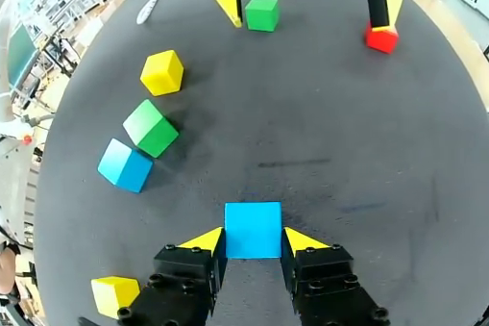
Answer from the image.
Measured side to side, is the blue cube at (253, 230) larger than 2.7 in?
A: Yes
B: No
B: No

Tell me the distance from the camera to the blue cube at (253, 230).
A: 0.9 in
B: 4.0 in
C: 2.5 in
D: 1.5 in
B: 4.0 in

